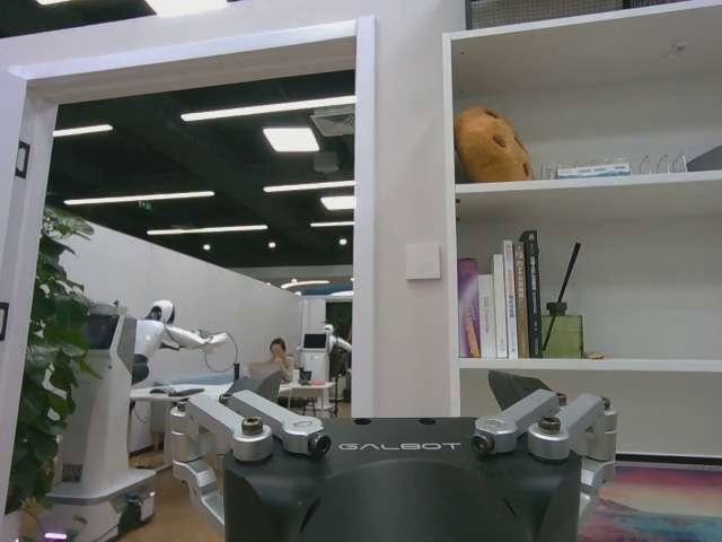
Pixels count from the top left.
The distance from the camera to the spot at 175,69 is one hundred forty centimetres.
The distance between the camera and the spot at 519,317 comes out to eighty-eight centimetres.
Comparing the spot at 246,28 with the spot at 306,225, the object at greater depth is the spot at 306,225.
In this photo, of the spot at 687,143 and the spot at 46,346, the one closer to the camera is the spot at 687,143.
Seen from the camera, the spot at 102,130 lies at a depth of four hundred seventy-seven centimetres.
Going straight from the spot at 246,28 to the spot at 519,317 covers one hundred seventeen centimetres.
